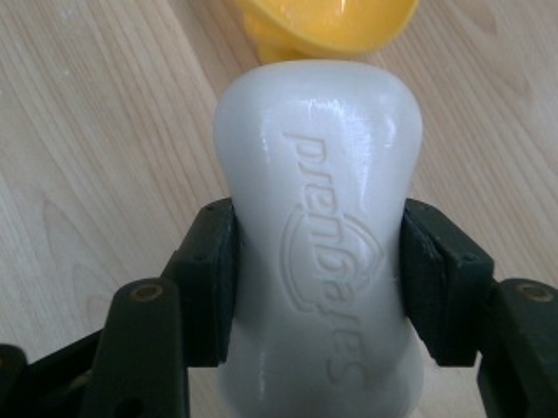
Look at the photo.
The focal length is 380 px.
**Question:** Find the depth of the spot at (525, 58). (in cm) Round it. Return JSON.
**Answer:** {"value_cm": 18}

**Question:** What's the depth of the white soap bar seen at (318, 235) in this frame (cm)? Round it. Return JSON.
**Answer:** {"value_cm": 8}

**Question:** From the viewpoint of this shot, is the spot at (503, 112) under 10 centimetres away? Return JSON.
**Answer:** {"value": false}

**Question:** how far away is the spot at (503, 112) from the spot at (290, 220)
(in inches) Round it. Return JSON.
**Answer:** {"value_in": 6}

